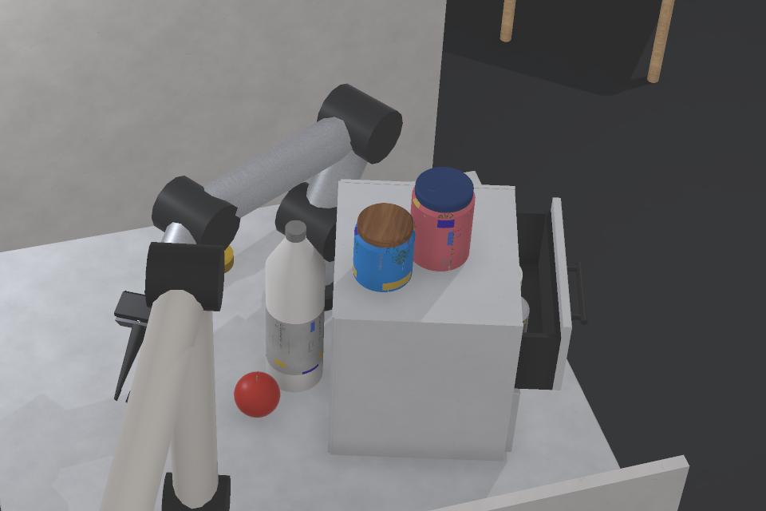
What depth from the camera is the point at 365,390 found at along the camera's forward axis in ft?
8.02

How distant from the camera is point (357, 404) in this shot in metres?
2.47

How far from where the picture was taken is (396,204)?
2.50 metres

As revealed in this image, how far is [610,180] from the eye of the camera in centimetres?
391.0

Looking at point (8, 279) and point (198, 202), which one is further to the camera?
point (8, 279)

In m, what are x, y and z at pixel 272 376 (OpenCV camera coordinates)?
(-0.170, 0.185, 2.627)

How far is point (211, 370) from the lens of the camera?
82.85 inches

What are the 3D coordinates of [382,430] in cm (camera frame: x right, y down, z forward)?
(-0.1, 25.6, 250.7)

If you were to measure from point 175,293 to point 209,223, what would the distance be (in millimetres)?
554

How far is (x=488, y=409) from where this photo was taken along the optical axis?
8.105 ft

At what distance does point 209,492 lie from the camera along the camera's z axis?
224.6 cm

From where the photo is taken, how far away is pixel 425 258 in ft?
7.84

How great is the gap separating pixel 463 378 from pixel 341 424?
0.667 ft

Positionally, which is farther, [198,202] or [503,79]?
[503,79]

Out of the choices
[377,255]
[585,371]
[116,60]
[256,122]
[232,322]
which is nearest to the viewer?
[377,255]

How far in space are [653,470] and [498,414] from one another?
0.871 ft

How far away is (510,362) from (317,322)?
1.038 ft
